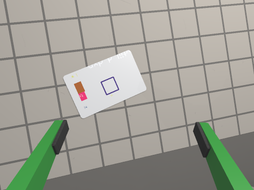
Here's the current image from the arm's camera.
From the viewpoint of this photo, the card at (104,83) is 0.202 m away.
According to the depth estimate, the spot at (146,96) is 0.211 m from the camera.
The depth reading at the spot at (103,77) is 0.202 m.
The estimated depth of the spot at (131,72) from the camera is 0.207 m.
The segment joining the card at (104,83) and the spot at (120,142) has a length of 0.074 m.
